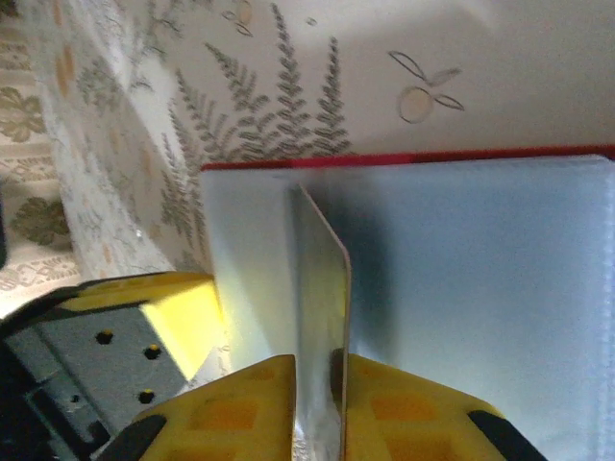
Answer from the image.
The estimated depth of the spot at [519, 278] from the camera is 0.07 m.
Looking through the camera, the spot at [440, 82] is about 0.08 m away.
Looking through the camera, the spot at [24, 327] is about 0.13 m away.
